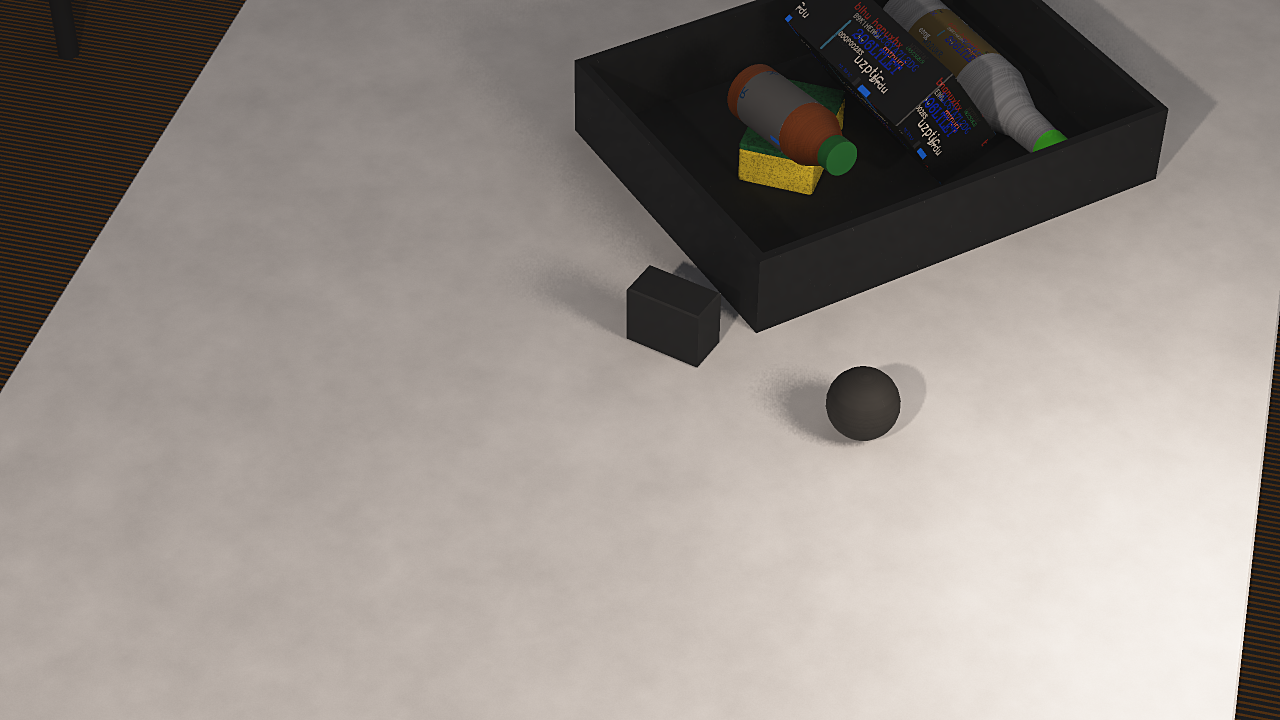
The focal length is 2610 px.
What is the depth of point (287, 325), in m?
2.085
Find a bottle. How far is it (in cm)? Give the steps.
Pixel: (977, 71)
Opposite edges: (961, 85), (997, 52)
Size in pixels = √((997 - 961)² + (85 - 52)²) = 49 px
True size ≈ 4.4 cm
Distance from the camera = focal length · true size / size in pixels = 2610 · 4.4 / 49 = 234.4 cm
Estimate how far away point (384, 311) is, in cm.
209.8
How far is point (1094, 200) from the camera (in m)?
2.204
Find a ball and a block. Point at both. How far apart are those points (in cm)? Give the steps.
Ball: pixel (863, 403), depth ≈ 195.5 cm
Block: pixel (673, 316), depth ≈ 202.9 cm
Difference in the image plane ≈ 15.6 cm
Depth difference = 202.9 - 195.5 = 7.4 cm
Distance = √(difference in the image plane² + depth difference²) = √(15.6² + 7.4²) = 17.3 cm
